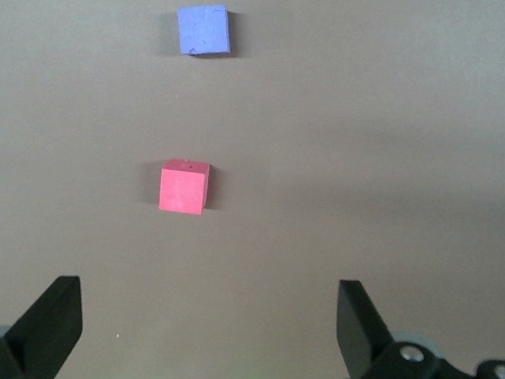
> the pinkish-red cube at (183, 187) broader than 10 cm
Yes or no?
No
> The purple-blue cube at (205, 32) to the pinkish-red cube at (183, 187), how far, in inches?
The distance of the purple-blue cube at (205, 32) from the pinkish-red cube at (183, 187) is about 8.2 in.
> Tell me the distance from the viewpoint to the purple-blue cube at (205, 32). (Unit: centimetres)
The distance between the lens and the purple-blue cube at (205, 32) is 56.2 cm.
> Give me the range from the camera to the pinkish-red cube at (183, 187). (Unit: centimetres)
The pinkish-red cube at (183, 187) is at a depth of 59.6 cm.
